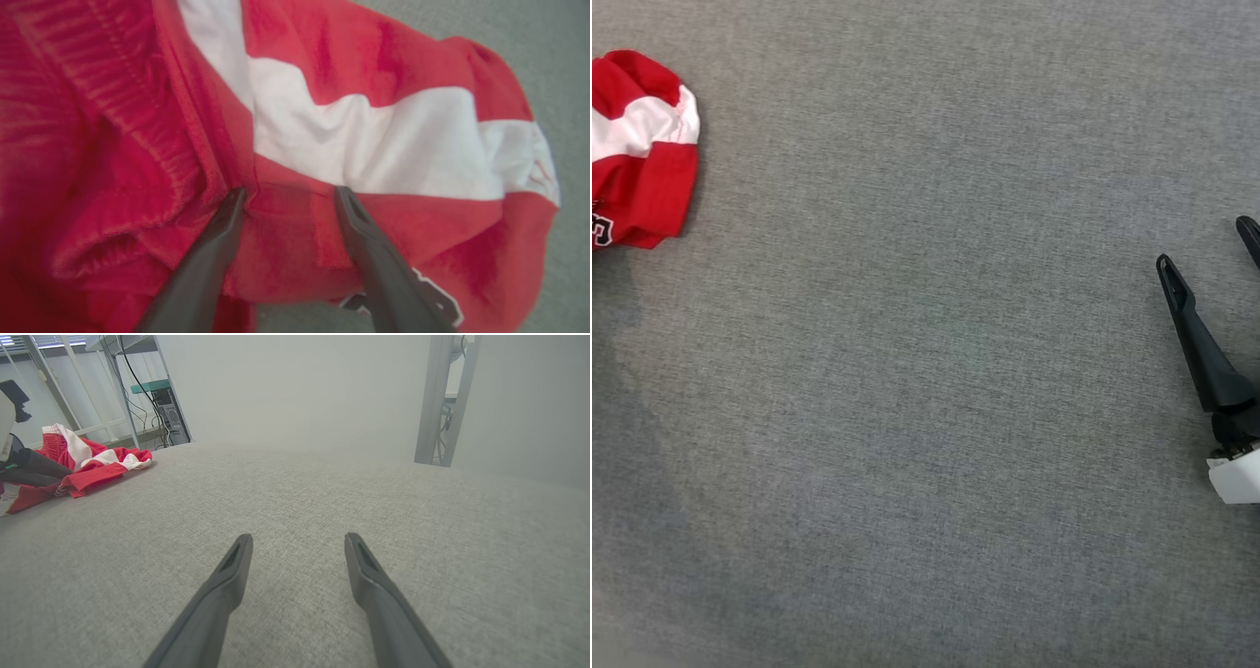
1. Please verify whether the lens is less than 3 in from the spot at (474, 15).
No.
2. how far the spot at (474, 15) from the spot at (541, 104)
No need to be exact.
Best guess: 2 in.
3. camera to the spot at (502, 32) distance pls
No need to be exact.
About 4 in from the camera.
4. What's the depth of the spot at (534, 91) in this frame? No need to be exact.
Roughly 4 in from the viewpoint.
5. Estimate the distance that separates the spot at (498, 14) and the spot at (532, 44). No need to be exact.
Roughly 1 in in a straight line.
6. What's the distance to the spot at (532, 44) from the camera position? No need to be exact.
Maybe 4 in.
7. Range to the spot at (498, 14)? No need to be exact.
It's roughly 4 in from the lens.
